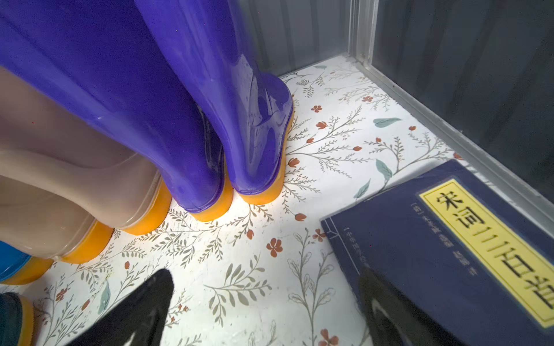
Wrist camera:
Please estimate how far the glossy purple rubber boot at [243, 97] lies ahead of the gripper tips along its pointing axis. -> ~0.079 m
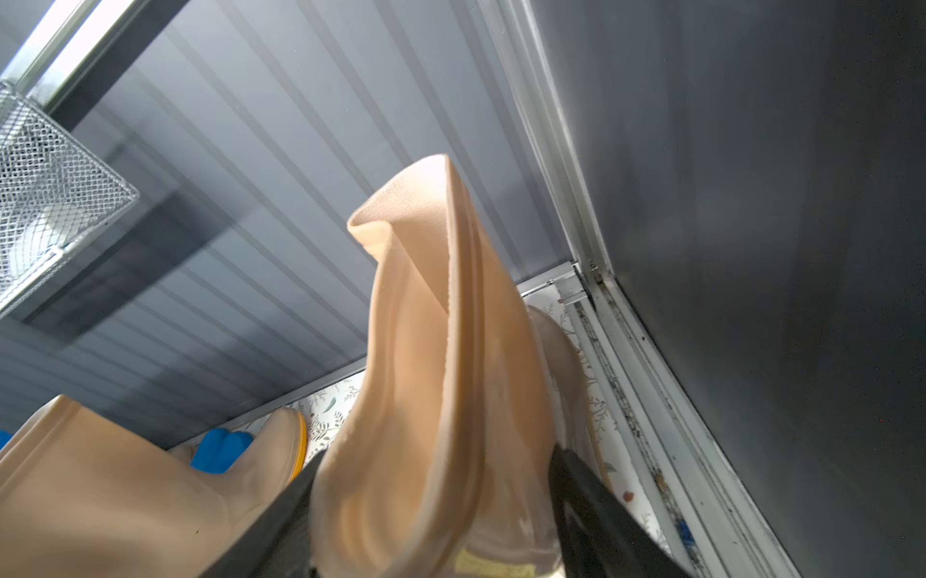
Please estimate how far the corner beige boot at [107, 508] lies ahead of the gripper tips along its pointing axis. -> ~0.116 m
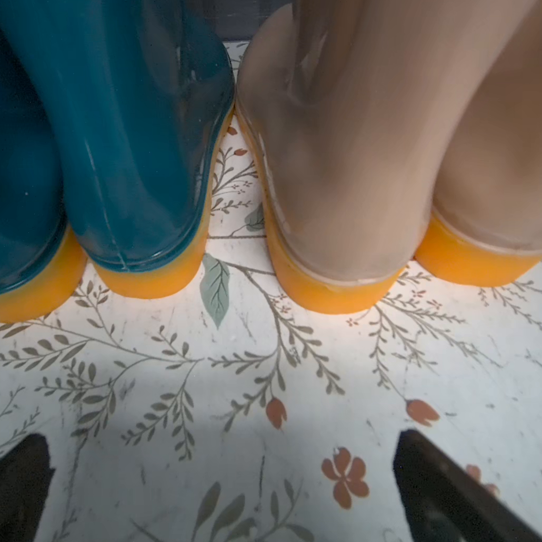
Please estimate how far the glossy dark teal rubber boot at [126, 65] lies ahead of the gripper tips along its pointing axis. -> ~0.041 m
